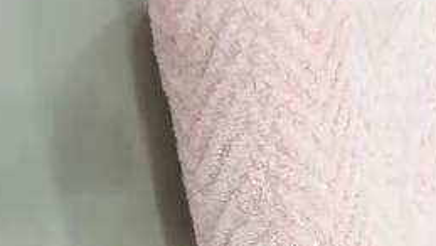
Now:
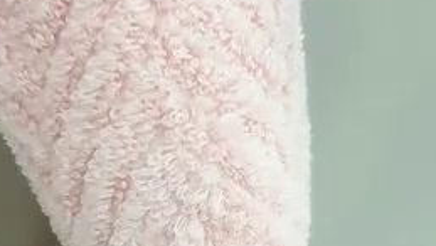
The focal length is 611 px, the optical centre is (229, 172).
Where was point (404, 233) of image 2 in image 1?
out of view
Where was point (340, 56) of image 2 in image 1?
hidden
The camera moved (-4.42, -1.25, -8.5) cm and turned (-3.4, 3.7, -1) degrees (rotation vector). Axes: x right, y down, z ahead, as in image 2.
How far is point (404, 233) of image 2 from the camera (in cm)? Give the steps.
Same point in image 1: out of view, so can't triangulate
Depth ~ 48.9 cm
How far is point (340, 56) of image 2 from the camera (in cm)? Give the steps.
Same point in image 1: hidden, so can't triangulate
Depth ~ 40.2 cm
